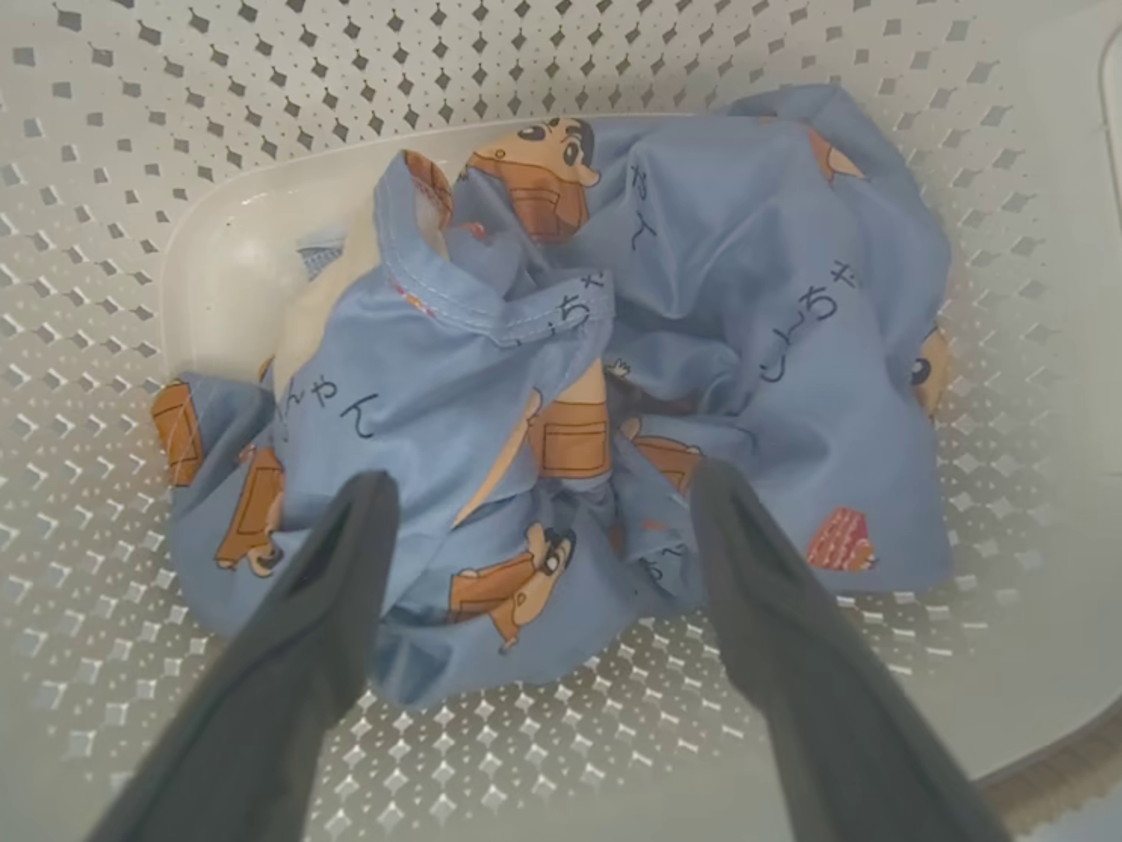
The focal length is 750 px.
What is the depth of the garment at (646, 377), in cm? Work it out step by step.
Real size: about 22.2 cm
Edges: (175, 483), (935, 313)
Size in the image = sqrt((935 - 175)^2 + (483 - 313)^2) = 779 px
Distance from the camera = focal length * real size / size in the image = 750 * 22.2 / 779 = 21.4 cm
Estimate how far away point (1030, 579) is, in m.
0.188
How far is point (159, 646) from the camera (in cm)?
19.7
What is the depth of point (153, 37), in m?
0.175
